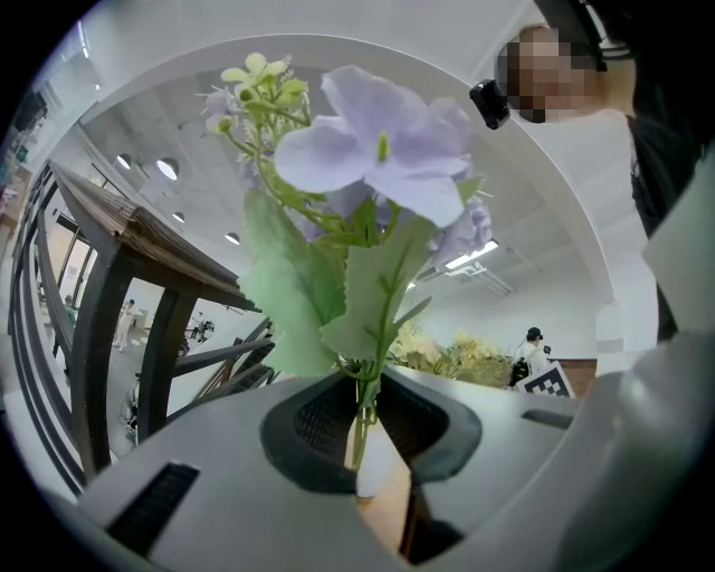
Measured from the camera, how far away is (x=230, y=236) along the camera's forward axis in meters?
4.13

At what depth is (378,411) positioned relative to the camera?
0.09 m

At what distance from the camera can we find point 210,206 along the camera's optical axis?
11.052ft

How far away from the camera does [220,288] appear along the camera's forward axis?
29.8 centimetres

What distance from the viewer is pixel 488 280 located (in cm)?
290.9

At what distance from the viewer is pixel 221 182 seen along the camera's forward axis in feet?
9.60

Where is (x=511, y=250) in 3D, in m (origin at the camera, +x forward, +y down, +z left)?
(2.276, -0.597, -2.617)

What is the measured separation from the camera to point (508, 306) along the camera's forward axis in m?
2.80

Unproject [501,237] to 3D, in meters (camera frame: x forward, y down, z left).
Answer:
(2.232, -0.795, -2.347)

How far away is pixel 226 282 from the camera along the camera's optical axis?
1.029ft

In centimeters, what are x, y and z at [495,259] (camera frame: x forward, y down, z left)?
(258.6, -47.7, -252.2)

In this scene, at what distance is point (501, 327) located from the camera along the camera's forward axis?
2.79 m
